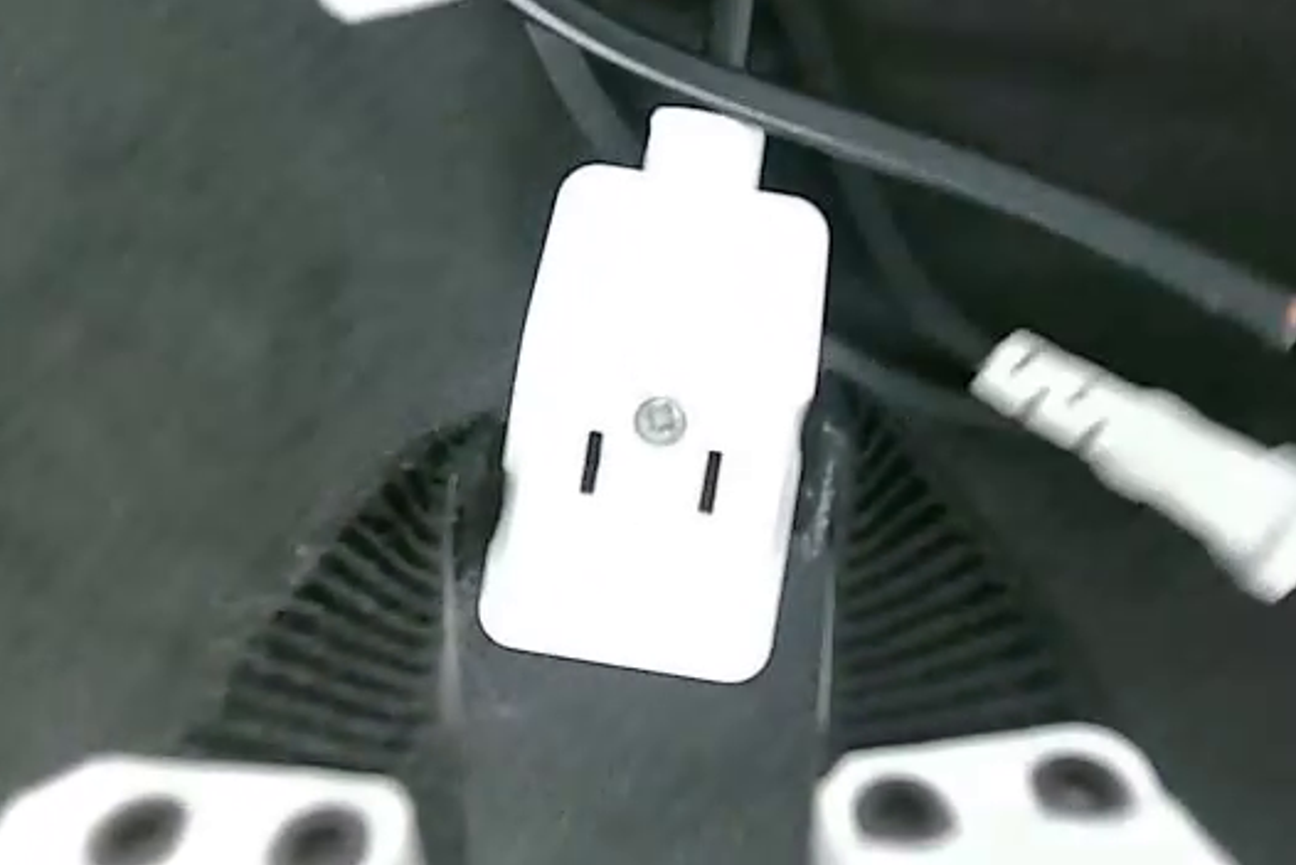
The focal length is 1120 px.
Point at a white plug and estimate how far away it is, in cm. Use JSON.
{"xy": [668, 361], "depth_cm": 11.7}
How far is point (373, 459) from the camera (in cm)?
14.6
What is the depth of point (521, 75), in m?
0.128
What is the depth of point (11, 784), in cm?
17.0
